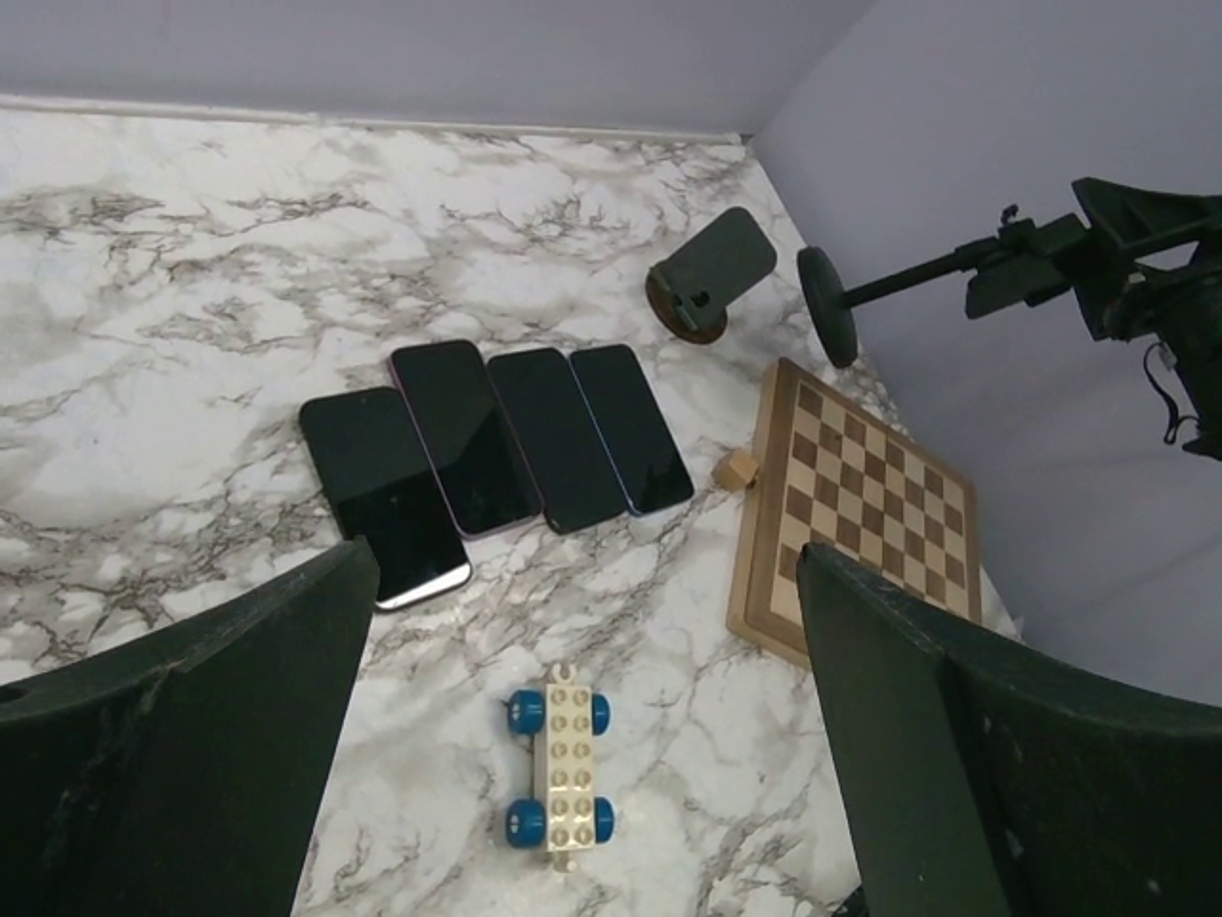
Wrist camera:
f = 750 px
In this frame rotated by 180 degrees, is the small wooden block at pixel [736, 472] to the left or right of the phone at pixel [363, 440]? Left
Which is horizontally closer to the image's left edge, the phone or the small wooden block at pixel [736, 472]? The phone
